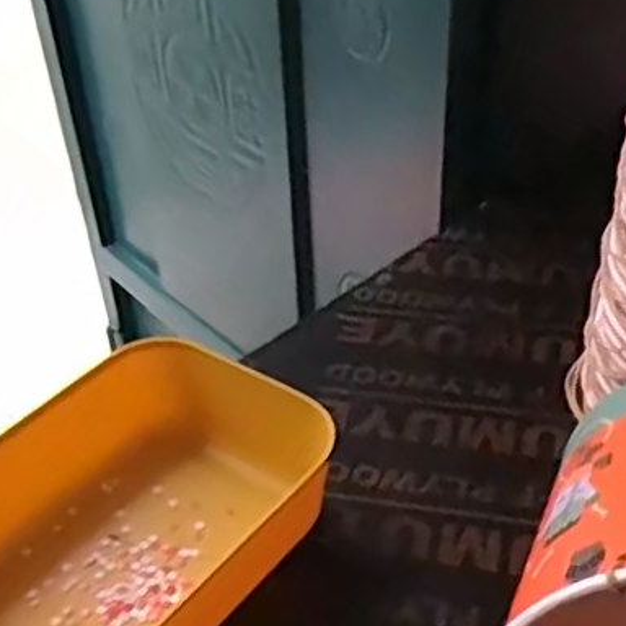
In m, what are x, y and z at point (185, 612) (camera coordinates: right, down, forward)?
(-0.052, 0.122, 0.374)

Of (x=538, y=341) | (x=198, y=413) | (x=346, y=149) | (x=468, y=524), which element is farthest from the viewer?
(x=346, y=149)

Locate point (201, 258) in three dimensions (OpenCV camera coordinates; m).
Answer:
(-0.136, -0.064, 1.161)

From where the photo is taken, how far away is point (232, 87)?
0.936 meters

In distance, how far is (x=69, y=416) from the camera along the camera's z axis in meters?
0.481

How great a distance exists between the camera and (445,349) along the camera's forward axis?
0.588 meters

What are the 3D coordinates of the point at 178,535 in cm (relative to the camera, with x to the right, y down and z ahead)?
(-6.9, 11.4, 47.2)

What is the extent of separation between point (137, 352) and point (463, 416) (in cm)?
18.6

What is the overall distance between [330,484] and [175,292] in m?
0.782

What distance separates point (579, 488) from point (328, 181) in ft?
1.936

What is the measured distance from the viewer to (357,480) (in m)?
0.498

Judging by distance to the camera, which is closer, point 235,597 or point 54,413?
point 235,597

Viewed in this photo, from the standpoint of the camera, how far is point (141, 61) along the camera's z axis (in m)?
1.096

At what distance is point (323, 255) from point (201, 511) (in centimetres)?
47.3

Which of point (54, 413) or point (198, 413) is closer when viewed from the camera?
point (54, 413)

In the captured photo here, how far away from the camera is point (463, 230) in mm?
705

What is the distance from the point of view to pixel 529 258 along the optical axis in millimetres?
664

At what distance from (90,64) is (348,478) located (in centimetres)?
93.5

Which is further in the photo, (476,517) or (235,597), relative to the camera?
(476,517)

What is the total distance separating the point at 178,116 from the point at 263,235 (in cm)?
17.2

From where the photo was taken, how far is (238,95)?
3.083ft

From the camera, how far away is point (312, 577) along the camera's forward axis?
44.4cm

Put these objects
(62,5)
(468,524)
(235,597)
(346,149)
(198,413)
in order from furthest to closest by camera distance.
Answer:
1. (62,5)
2. (346,149)
3. (198,413)
4. (468,524)
5. (235,597)
